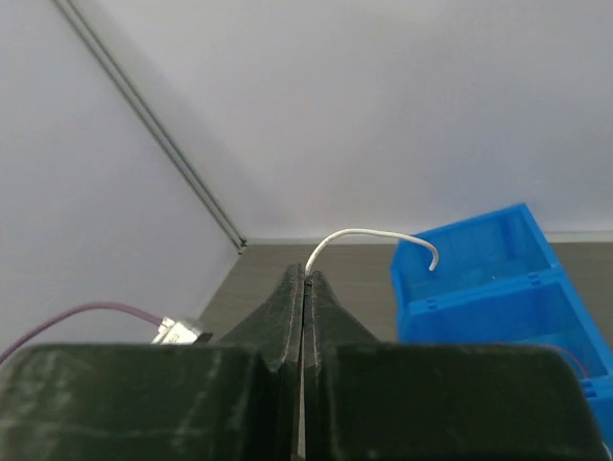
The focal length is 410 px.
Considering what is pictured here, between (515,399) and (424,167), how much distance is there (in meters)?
0.737

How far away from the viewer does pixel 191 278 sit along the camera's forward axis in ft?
3.344

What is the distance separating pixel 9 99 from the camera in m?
0.712

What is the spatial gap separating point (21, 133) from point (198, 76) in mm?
331

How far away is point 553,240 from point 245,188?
2.136 ft

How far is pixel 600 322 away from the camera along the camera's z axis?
0.558 m

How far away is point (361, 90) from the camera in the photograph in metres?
0.674

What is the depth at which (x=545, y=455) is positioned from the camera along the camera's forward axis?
29 mm

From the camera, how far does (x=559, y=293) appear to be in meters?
0.512

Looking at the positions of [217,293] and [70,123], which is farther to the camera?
[217,293]

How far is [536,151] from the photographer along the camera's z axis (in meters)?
0.623

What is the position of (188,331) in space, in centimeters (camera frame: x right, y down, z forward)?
(-9.6, 8.3, 33.5)

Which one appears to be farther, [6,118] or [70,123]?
[70,123]

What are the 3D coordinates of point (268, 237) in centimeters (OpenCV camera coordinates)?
(-9.9, 1.9, 108.6)

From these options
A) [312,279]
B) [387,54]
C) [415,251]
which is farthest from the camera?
[415,251]

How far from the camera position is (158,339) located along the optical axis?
0.331 m

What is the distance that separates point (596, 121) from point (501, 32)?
0.185m

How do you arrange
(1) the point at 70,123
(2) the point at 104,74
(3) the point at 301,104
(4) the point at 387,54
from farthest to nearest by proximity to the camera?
(2) the point at 104,74 > (1) the point at 70,123 > (3) the point at 301,104 > (4) the point at 387,54

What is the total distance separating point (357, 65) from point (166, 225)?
57.5 centimetres

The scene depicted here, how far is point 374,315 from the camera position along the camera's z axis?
73.9 centimetres

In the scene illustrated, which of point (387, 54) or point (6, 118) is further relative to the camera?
point (6, 118)

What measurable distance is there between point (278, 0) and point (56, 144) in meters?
0.493

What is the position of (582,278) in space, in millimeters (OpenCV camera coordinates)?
(423, 74, 616)
